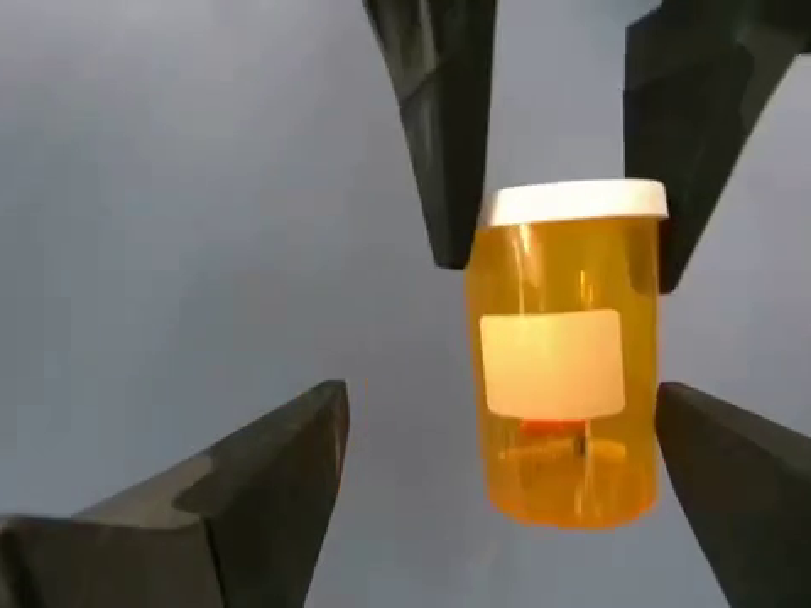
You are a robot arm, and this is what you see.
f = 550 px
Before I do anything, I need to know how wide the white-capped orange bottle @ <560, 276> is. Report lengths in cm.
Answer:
about 3.6 cm
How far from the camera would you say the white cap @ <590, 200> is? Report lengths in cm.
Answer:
about 9.9 cm
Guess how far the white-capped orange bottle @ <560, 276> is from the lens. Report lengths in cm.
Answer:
about 10.0 cm
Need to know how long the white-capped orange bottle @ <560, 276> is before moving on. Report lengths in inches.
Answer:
about 2.5 in
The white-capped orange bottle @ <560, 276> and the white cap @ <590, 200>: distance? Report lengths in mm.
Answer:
about 15 mm
